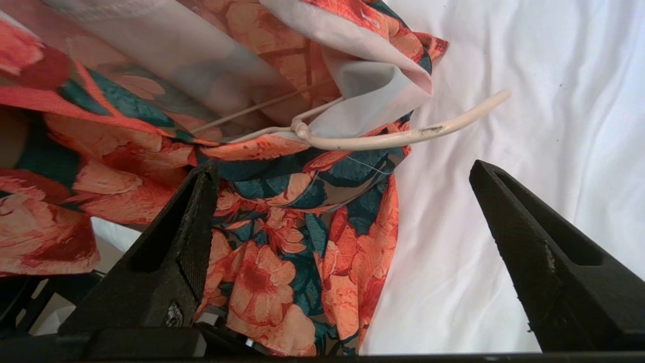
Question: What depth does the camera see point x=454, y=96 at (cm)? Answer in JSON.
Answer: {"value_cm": 31.5}

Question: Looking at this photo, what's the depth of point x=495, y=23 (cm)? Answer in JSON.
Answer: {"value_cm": 29.6}

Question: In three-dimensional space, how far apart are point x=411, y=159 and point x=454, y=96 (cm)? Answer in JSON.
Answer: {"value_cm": 7.2}

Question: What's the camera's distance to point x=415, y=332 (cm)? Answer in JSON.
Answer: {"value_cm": 32.1}

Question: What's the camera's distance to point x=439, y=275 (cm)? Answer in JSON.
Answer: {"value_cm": 31.4}

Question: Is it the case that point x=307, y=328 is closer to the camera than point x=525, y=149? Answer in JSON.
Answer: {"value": false}

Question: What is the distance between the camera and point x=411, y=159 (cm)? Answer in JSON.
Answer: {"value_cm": 32.7}

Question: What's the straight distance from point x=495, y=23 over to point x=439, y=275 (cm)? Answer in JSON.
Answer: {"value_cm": 23.9}

